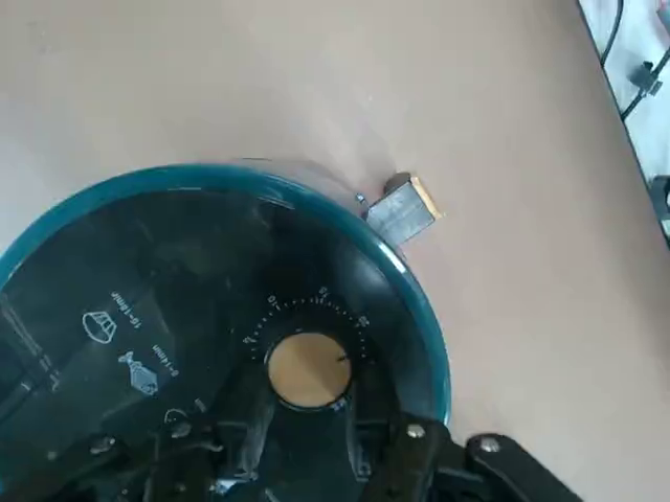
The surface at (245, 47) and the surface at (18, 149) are 25.3 cm apart.
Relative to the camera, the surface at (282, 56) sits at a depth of 39.3 cm.
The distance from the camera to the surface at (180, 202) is 15.8 cm.
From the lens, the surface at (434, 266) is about 43.6 cm away.
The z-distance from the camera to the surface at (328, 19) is 38.7 cm.
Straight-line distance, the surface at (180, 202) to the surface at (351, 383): 9.6 cm.
